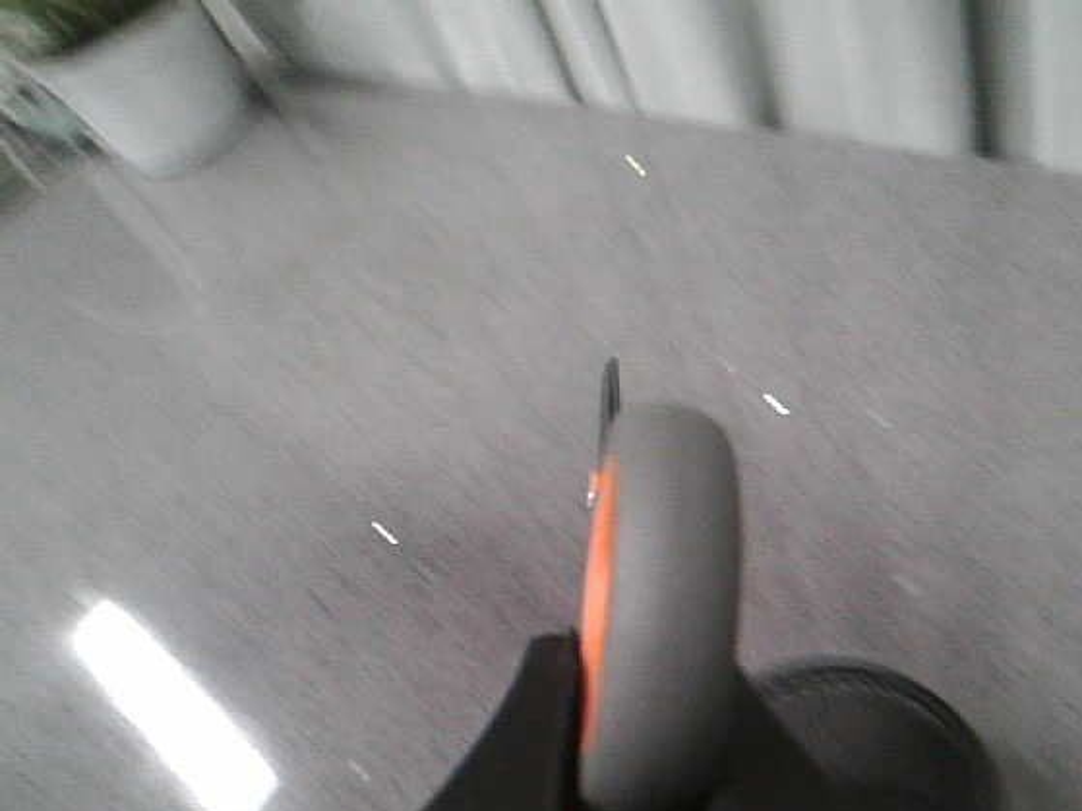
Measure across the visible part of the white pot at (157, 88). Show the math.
Physical size ≈ 14.8 cm
Edges: (89, 127), (236, 57)
Size in the image = √((236 − 89)² + (127 − 57)²) = 163 px
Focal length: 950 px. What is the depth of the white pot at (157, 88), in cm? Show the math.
Depth = focal length × physical size ÷ size in the image = 950 × 14.8 ÷ 163 = 86.3 cm
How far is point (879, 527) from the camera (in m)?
0.409
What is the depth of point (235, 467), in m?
0.587
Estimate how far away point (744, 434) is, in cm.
46.8
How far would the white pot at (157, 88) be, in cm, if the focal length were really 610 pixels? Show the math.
Depth = focal length × physical size ÷ size in the image = 610 × 14.8 ÷ 163 = 55.4 cm
